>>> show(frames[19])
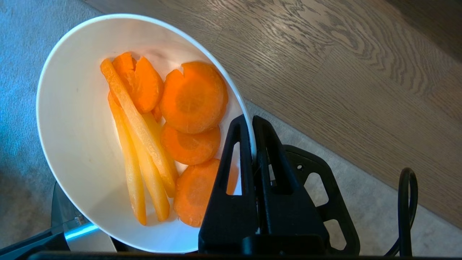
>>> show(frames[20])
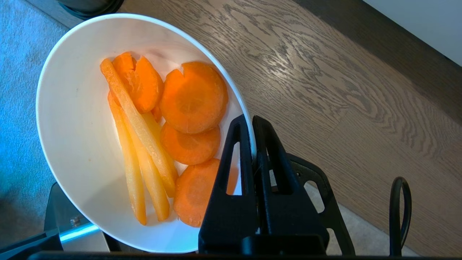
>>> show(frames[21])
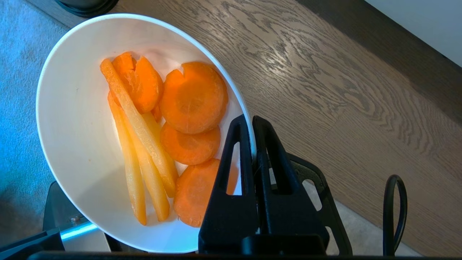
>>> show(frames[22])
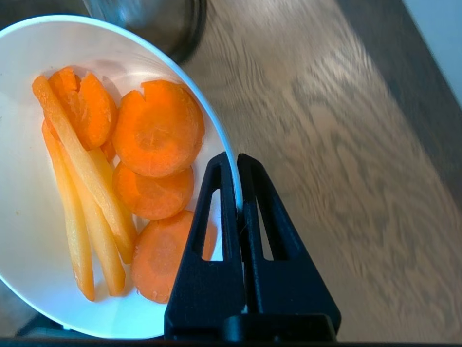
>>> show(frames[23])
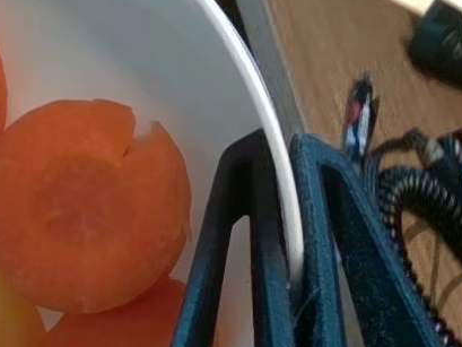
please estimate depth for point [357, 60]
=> approx. 0.478 metres
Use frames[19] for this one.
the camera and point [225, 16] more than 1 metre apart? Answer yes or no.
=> no
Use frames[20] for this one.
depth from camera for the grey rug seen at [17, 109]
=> approx. 0.759 metres
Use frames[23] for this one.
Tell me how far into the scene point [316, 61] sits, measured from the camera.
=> approx. 0.444 metres
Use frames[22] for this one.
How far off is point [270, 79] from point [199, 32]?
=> approx. 0.153 metres
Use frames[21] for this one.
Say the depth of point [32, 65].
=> approx. 0.723 metres
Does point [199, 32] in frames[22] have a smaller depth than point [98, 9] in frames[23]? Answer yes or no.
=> no
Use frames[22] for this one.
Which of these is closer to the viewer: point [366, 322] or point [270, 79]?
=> point [270, 79]
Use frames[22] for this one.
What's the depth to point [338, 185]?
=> approx. 0.641 metres
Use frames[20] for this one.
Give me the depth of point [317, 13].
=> approx. 0.656 metres
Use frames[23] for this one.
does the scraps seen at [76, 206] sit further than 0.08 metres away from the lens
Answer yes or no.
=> yes
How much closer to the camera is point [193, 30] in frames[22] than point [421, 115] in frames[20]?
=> 0.121 metres
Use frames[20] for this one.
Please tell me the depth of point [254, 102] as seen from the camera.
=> approx. 0.697 metres
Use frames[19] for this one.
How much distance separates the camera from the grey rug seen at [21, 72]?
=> approx. 0.729 metres
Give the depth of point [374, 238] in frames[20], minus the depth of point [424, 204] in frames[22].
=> 0.109 metres
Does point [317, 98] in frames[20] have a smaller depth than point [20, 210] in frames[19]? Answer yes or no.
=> yes
